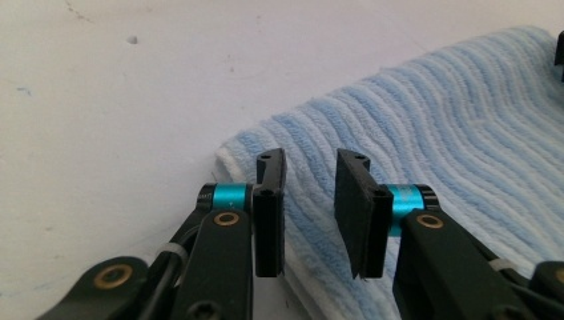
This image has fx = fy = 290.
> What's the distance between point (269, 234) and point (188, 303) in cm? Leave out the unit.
3.0
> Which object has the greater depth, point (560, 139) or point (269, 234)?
point (560, 139)
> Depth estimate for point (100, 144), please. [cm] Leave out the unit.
12.2
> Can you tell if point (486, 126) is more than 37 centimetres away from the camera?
no
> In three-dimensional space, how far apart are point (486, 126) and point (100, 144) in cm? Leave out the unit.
20.4
